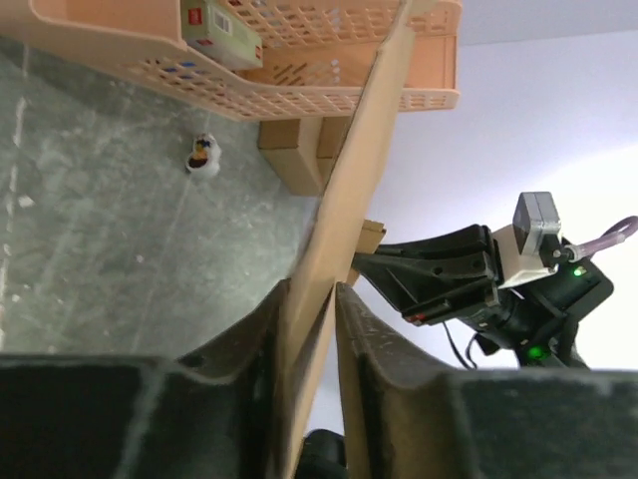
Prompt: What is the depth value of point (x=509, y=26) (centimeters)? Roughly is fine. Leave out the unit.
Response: 74

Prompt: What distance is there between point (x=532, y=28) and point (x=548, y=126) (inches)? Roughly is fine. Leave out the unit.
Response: 7

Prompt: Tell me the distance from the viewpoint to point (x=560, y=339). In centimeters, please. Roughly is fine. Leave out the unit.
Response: 37

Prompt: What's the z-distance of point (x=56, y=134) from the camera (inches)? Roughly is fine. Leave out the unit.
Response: 10

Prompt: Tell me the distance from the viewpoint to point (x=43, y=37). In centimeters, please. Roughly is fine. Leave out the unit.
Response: 23

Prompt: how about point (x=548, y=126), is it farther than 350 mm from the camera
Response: Yes.

